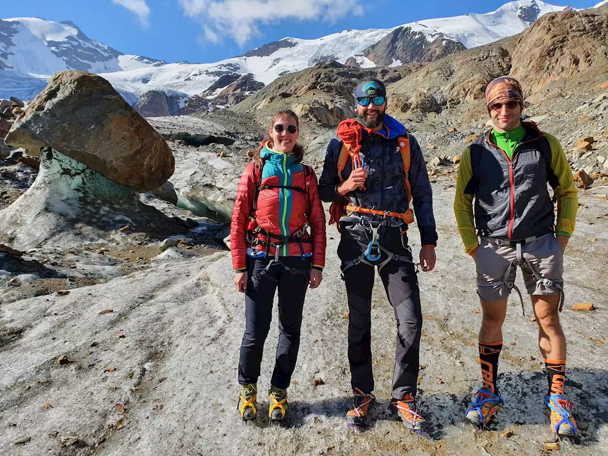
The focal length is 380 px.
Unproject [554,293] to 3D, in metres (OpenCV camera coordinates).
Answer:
(1.78, 0.47, 2.69)

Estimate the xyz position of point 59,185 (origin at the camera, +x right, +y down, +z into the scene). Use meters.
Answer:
(-6.84, -1.19, 10.59)

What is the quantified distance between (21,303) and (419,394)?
5.76m

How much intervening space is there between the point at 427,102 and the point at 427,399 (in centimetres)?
2733

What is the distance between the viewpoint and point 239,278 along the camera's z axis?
2.99 m

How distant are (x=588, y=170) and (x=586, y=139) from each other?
67.8 inches

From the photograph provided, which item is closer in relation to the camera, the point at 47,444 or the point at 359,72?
the point at 47,444

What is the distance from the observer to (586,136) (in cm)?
1223

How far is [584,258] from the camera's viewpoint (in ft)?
19.2

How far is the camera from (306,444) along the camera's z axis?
2945 millimetres

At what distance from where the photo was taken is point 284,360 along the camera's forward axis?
3096mm

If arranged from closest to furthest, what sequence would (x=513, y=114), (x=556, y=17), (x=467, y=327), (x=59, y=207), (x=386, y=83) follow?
(x=513, y=114), (x=467, y=327), (x=59, y=207), (x=556, y=17), (x=386, y=83)

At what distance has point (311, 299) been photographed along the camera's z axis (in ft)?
17.6

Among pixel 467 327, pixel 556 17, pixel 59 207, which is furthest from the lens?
pixel 556 17

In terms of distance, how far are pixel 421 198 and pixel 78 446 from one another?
3.42m

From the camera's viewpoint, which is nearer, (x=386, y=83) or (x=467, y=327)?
(x=467, y=327)

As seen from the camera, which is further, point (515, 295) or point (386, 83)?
point (386, 83)

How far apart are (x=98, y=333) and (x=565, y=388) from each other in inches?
202

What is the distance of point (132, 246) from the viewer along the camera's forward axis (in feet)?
31.9

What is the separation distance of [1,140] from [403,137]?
18.4 metres

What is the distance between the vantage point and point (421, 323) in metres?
2.77

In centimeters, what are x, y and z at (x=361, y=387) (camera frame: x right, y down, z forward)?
(47, 130, 307)

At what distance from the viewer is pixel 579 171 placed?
31.2ft
